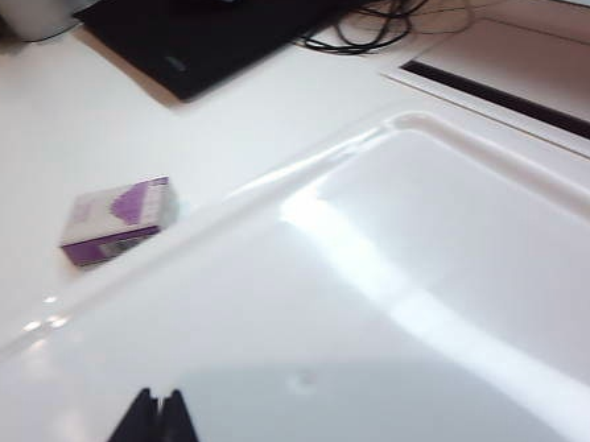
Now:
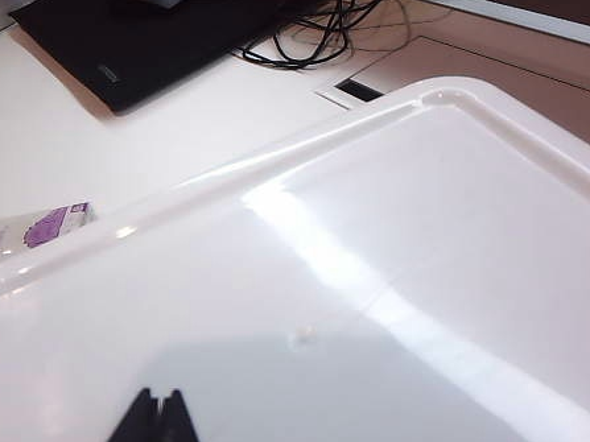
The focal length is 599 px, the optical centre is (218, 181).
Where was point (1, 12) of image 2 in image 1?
[65, 14]
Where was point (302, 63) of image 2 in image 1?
[365, 48]
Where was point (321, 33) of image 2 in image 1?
[382, 20]
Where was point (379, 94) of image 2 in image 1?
[442, 72]
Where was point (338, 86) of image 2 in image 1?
[402, 67]
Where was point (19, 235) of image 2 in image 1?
[106, 206]
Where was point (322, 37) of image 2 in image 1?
[384, 23]
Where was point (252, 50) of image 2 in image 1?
[314, 38]
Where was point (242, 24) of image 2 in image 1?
[301, 15]
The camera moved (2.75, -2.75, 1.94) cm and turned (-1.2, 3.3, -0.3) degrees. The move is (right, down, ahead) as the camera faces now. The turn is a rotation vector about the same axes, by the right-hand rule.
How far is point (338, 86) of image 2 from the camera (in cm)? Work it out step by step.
Match in image 1: (402, 67)
Lens distortion: small
With the camera's turn undone = (402, 67) rotated by (1.2, -3.3, 0.3) degrees = (366, 57)
Parallax in y = 57 − 86 = -29 px
Pixels from centre = 57 − 181 = -124 px
Depth = (focal length × move down − pixels from centre × move ahead) / parallax = (599 × (-2.75) − (-124) × 1.94) / (-29) = (-1647.25 − (-240.56)) / (-29) = -1406.69 / (-29) = 48.5 cm
